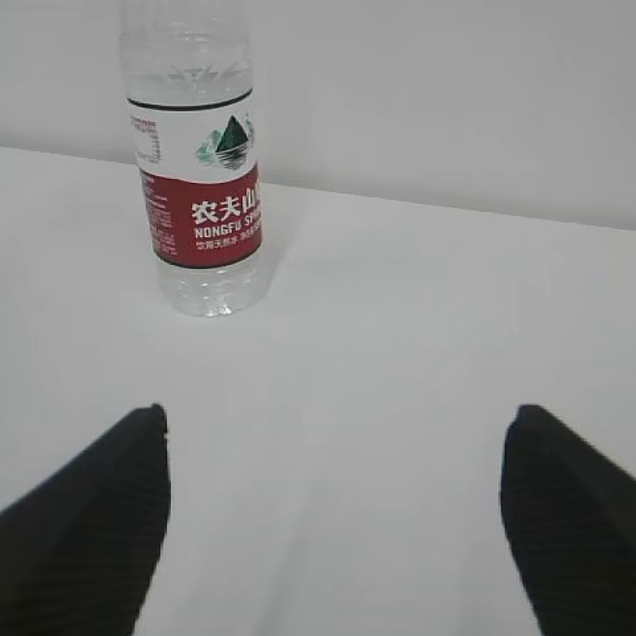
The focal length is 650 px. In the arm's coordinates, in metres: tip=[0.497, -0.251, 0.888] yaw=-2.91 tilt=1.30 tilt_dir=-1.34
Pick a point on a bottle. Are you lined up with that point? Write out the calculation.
Bottle: at (184, 49)
Going straight down, the gripper lands: below the image
Offset right in the image ≈ -0.064 m
Offset up in the image ≈ 0.229 m
Image right, in the arm's axes = (cos(yaw), sin(yaw)) = (cos(-2.91), sin(-2.91)) = (-0.973, -0.230)
Image up, in the arm's axes = (-sin(yaw), cos(yaw)) = (0.230, -0.973)
Move = offset right × image right + offset up × image up = -0.064 × (-0.973, -0.230) + 0.229 × (0.230, -0.973) = (0.115, -0.208) m
Target = tip + move = (0.497, -0.251) + (0.115, -0.208) = (0.612, -0.459) m
Distance to move = √(0.115² + (-0.208)²) = 0.238 m
Lined up (within 0.02 m)? 0.238 ≥ 0.02, so no
